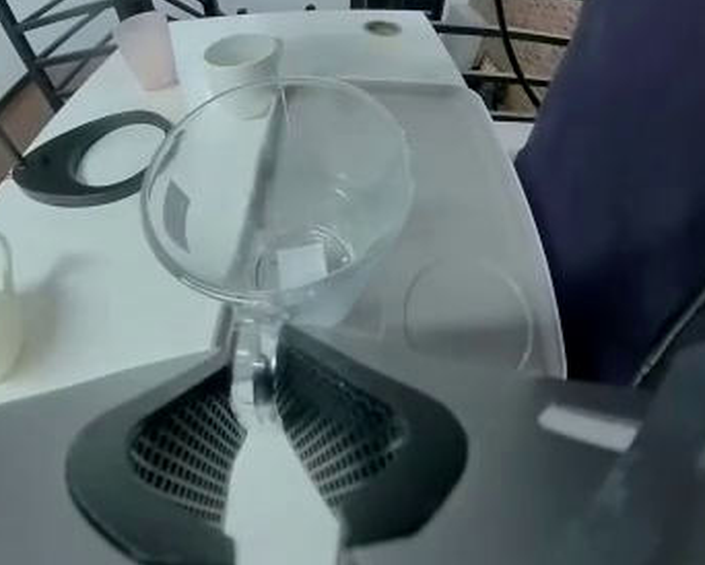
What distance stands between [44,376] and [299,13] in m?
0.650

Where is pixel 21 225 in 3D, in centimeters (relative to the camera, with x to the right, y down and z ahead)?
(-33.9, -3.2, 20.5)

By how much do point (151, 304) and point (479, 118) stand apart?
358mm

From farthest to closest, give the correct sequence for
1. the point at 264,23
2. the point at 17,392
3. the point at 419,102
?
the point at 264,23 > the point at 419,102 > the point at 17,392

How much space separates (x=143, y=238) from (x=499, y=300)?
287mm

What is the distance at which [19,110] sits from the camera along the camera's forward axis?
1.101m

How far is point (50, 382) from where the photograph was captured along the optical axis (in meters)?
0.173

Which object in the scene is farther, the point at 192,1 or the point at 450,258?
the point at 192,1

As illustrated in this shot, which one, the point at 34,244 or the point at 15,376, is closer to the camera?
the point at 15,376

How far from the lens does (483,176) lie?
279mm

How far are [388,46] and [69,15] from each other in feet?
3.670

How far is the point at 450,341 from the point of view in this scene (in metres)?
0.216

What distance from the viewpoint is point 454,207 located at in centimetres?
26.1

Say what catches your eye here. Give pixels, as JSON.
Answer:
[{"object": "glass", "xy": [275, 198]}]

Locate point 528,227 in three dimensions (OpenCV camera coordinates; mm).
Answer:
(141, -35, 249)

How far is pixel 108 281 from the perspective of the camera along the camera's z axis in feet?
0.689

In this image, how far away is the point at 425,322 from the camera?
0.218m

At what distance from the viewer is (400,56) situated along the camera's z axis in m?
0.380
